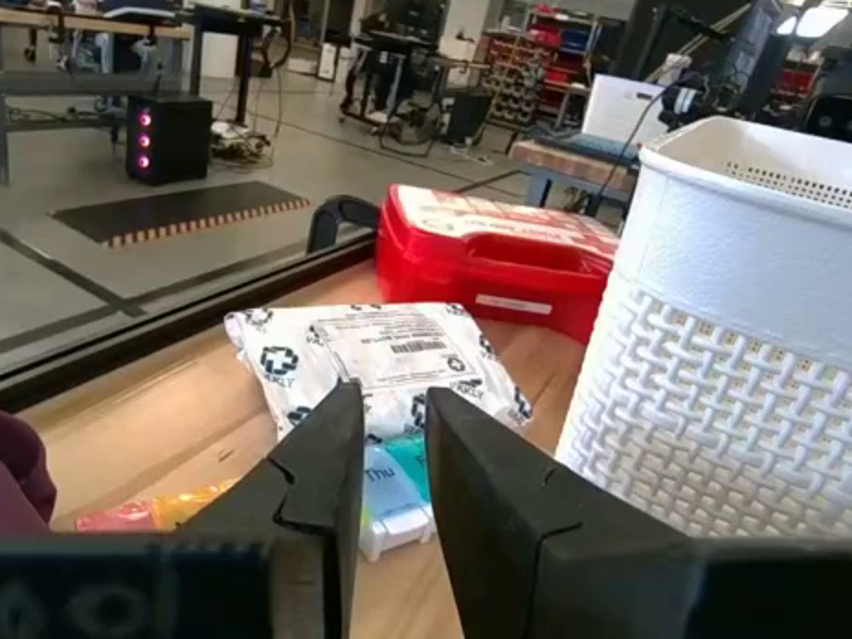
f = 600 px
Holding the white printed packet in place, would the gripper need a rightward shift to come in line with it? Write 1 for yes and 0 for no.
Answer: 1
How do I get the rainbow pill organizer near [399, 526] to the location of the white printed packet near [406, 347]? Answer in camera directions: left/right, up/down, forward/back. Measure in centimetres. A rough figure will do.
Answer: right by 1; up by 8; forward by 10
